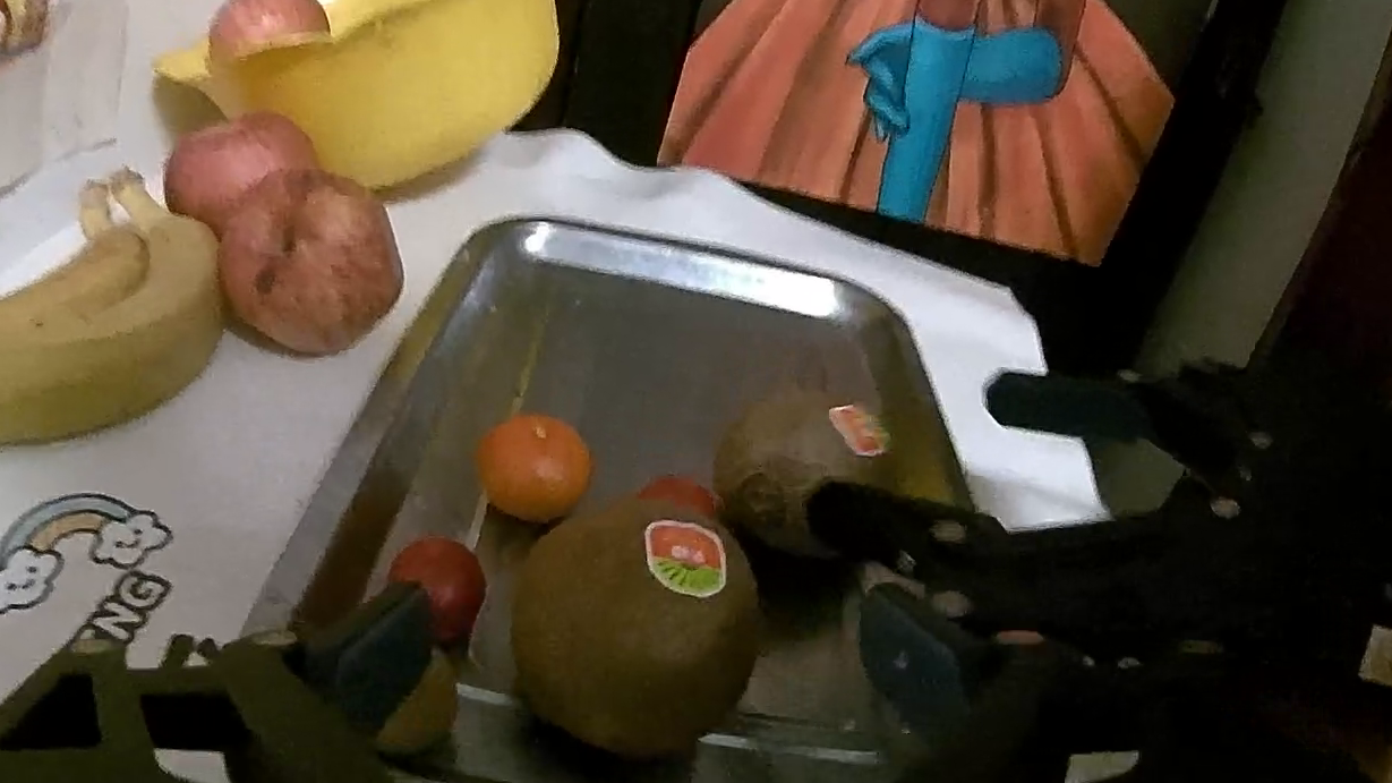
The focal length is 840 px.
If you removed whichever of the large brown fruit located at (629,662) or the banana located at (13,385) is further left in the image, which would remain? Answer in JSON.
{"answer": "the large brown fruit"}
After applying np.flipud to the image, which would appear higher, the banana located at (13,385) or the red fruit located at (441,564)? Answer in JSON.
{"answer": "the red fruit"}
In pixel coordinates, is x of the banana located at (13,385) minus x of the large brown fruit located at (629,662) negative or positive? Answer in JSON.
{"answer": "negative"}
